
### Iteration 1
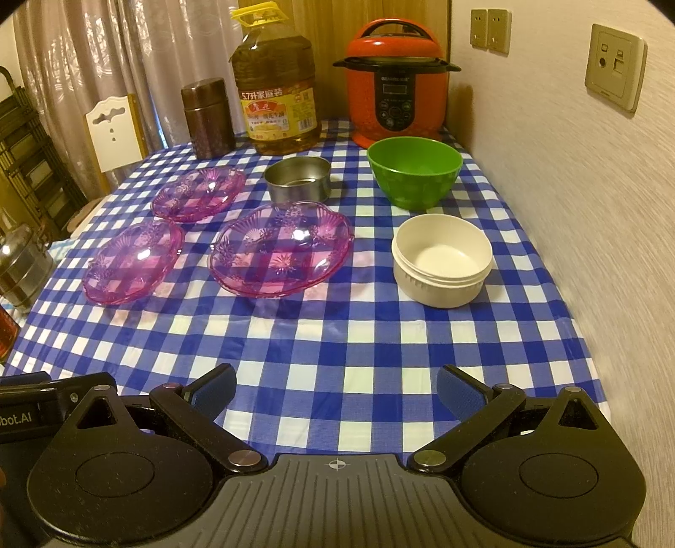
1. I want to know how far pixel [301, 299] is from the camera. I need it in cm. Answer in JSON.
{"answer_cm": 36.3}

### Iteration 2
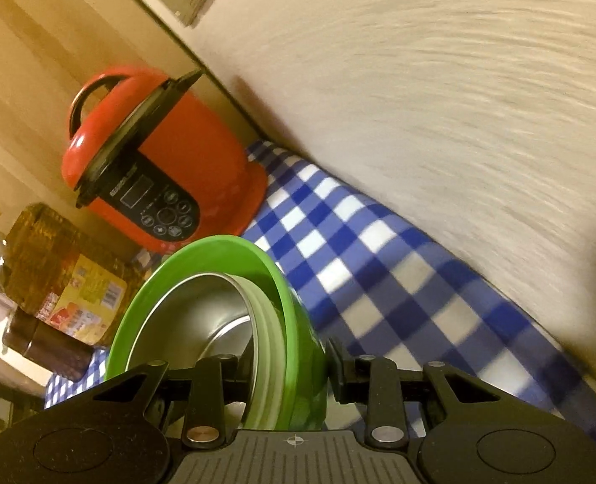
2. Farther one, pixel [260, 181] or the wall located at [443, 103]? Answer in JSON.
{"answer": "pixel [260, 181]"}
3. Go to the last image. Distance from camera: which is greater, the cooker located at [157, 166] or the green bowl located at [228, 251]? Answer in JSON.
{"answer": "cooker"}
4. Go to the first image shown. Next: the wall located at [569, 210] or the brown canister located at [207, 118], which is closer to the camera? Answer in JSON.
{"answer": "wall"}
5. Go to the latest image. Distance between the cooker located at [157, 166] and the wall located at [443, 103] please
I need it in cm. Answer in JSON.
{"answer_cm": 29.2}
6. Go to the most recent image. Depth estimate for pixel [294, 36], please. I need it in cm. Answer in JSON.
{"answer_cm": 17.5}
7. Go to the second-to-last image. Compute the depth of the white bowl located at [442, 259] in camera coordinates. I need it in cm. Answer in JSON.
{"answer_cm": 39.2}
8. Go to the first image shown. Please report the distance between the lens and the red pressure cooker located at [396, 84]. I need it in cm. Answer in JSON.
{"answer_cm": 47.9}
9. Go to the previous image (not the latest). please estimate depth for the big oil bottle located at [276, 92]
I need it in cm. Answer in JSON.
{"answer_cm": 52.7}
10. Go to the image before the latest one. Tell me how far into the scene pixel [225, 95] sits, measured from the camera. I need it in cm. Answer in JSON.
{"answer_cm": 60.7}
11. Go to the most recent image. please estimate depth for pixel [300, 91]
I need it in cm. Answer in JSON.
{"answer_cm": 25.4}
